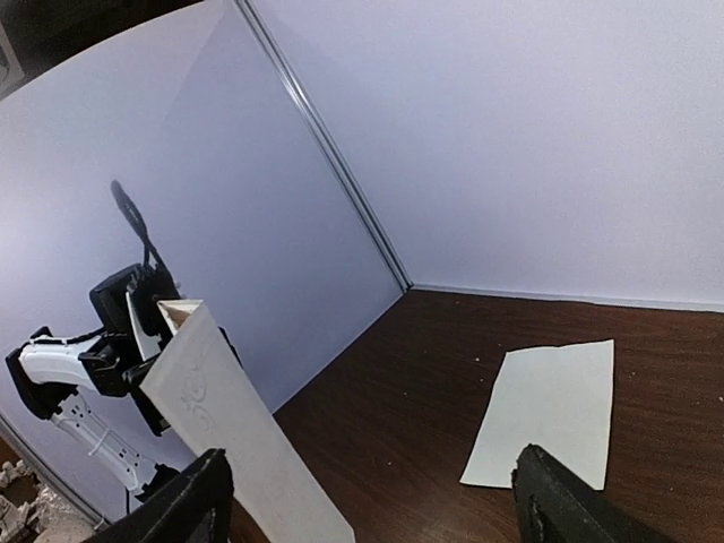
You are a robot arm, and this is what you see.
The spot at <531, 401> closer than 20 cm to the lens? no
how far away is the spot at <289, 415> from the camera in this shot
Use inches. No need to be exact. Close to 30 in.
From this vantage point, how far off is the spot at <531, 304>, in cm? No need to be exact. Roughly 69 cm from the viewpoint.
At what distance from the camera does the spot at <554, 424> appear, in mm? The camera is 439 mm from the spot at <554, 424>.
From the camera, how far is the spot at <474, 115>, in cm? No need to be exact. The spot at <474, 115> sits about 60 cm away.
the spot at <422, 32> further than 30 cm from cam yes
